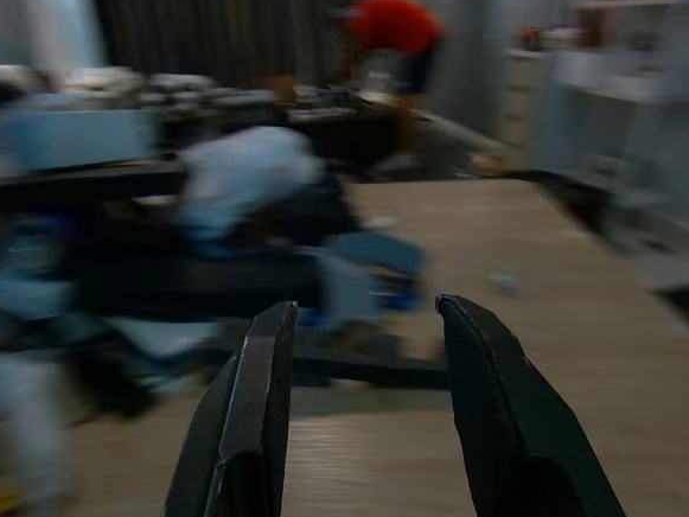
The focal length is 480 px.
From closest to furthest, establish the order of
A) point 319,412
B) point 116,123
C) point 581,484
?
point 581,484 < point 319,412 < point 116,123

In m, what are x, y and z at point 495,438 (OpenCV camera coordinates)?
(0.024, 0.028, 0.077)

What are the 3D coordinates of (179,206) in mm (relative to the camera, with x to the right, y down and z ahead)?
(-145, -46, 418)

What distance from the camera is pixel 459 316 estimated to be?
9.8 centimetres

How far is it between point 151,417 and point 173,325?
73 mm

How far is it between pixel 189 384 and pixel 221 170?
192 millimetres

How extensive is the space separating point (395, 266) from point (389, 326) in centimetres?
6.5

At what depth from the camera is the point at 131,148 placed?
0.441m

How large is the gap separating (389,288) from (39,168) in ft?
0.989

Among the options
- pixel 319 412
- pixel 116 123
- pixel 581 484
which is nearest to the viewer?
pixel 581 484

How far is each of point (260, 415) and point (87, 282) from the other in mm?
331

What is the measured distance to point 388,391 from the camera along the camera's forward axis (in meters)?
0.326

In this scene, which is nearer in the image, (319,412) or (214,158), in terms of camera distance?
(319,412)

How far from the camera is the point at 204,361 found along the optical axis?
34.4 cm

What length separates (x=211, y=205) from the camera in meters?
0.425

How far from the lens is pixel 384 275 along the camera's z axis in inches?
15.92

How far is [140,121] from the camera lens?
1.458 feet

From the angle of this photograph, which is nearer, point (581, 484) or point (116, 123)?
point (581, 484)

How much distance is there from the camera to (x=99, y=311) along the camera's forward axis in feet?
1.142

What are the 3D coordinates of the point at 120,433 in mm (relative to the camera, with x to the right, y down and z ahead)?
(-140, 109, 299)

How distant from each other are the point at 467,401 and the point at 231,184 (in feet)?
1.229

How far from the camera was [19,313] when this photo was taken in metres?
0.345
